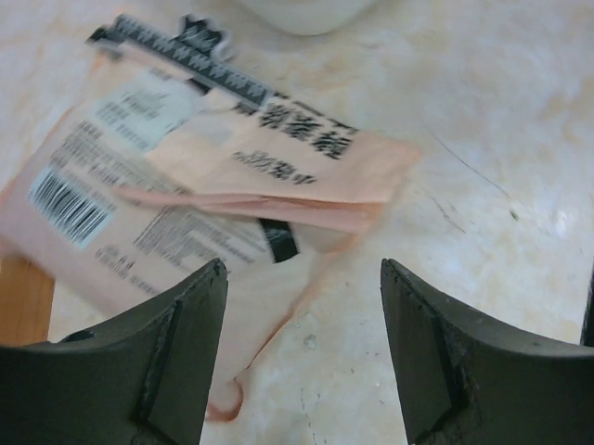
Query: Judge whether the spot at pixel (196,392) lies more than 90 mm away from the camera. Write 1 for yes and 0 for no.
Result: 1
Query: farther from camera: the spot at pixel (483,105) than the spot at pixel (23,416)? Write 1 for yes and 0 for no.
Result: 1
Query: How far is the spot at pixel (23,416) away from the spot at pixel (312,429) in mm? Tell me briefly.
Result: About 231 mm apart.
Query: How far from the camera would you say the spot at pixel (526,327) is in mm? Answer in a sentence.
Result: It's 232 mm away.
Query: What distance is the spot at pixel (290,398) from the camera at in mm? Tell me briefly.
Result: 249 mm from the camera.
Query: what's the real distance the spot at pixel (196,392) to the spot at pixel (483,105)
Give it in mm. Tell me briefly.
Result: Approximately 266 mm.
